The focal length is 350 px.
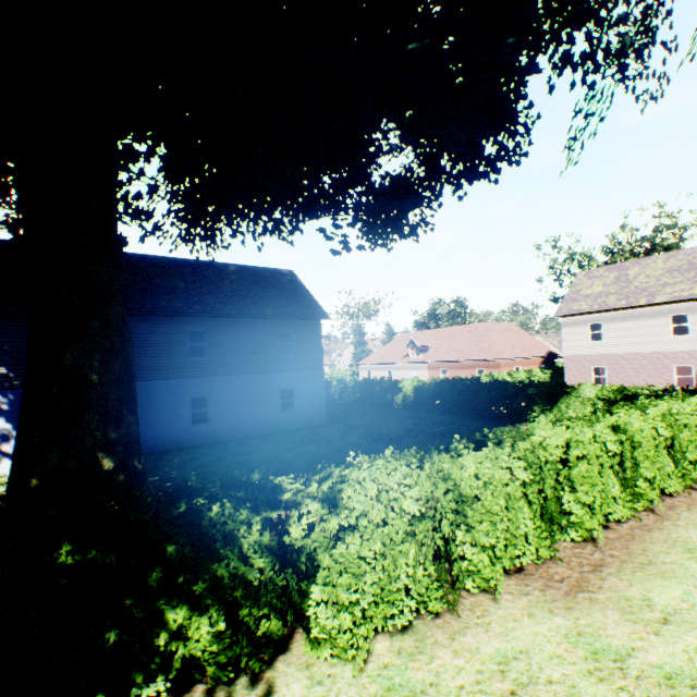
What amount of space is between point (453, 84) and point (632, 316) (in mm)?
24966

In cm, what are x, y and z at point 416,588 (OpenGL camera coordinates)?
(96, -338, -491)

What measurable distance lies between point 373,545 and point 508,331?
41.6 m

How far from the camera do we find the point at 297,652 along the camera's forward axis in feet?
15.7

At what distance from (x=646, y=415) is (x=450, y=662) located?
7.93m

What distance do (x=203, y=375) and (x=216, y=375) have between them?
67 centimetres

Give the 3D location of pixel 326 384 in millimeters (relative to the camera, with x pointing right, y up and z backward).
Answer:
(-2352, -3844, -36719)

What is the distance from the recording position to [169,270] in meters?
21.3

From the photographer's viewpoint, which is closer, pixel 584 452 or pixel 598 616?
pixel 598 616

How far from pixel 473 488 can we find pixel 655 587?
11.2 ft

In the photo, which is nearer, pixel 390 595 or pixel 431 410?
pixel 390 595

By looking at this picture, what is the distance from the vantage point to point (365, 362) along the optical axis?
5444 cm

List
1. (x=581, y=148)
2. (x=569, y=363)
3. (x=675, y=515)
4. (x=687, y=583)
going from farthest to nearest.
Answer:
(x=569, y=363) → (x=581, y=148) → (x=675, y=515) → (x=687, y=583)

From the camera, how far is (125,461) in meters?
6.52

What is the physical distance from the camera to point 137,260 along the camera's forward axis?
69.1 feet

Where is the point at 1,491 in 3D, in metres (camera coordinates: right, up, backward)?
(-12.25, -5.06, -12.31)

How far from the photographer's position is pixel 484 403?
21734 mm

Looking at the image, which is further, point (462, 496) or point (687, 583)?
point (687, 583)

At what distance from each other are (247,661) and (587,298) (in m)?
33.9

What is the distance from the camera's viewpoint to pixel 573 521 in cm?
704

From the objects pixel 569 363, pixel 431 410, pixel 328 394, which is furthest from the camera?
pixel 328 394

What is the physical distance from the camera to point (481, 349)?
38.0 m

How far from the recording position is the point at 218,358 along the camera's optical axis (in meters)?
19.2
